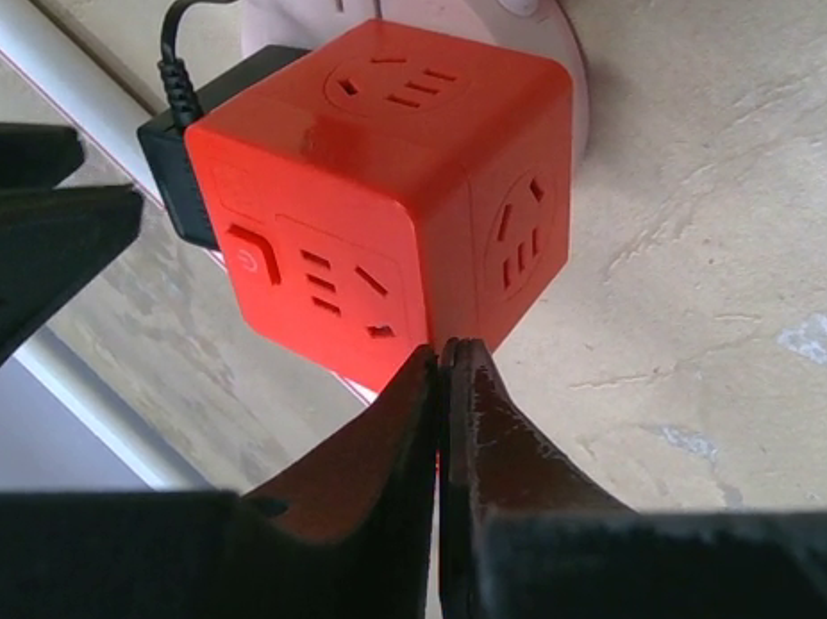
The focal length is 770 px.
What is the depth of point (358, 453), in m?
0.092
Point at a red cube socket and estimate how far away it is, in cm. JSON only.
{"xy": [384, 163], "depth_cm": 13.4}
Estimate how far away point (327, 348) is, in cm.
16.2
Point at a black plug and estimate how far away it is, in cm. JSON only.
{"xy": [163, 136], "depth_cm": 17.0}
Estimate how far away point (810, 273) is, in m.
0.197
